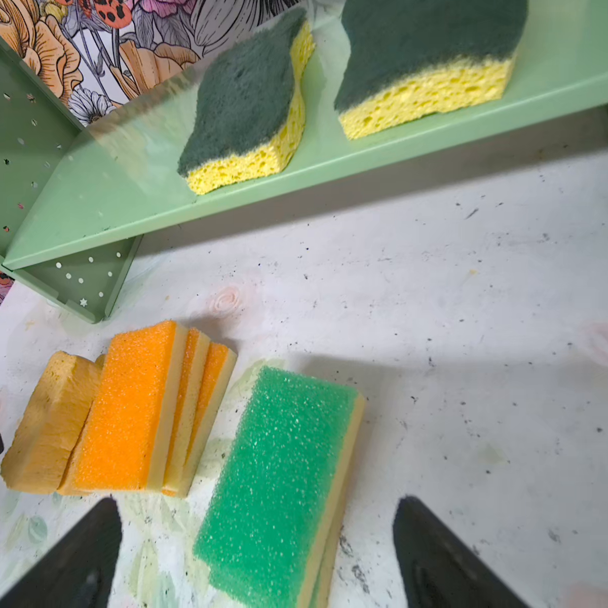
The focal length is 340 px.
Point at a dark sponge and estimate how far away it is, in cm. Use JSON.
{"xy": [406, 36], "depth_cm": 13.9}
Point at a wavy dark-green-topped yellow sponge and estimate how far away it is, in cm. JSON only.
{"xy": [244, 140], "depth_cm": 17.3}
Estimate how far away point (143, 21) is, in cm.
48.8
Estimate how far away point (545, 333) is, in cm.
20.1
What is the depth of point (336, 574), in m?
0.196
